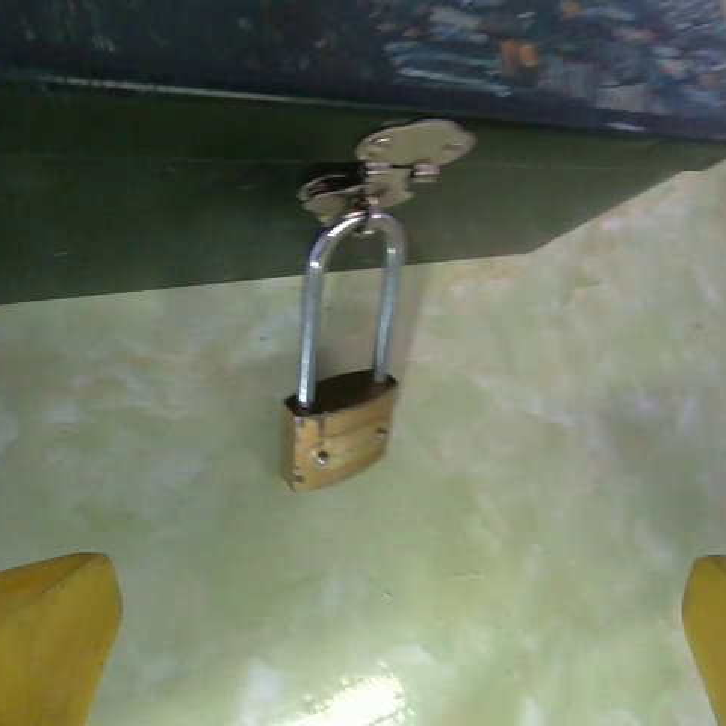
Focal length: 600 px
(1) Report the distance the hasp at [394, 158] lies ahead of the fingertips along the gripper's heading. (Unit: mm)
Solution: 39 mm
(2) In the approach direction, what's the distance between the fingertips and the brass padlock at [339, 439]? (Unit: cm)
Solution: 5.0 cm
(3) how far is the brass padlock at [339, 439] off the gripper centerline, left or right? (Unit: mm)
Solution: left: 15 mm
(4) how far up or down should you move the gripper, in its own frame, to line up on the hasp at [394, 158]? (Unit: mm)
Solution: up: 53 mm
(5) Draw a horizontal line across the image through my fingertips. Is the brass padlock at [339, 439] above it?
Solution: yes
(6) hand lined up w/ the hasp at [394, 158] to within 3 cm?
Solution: no
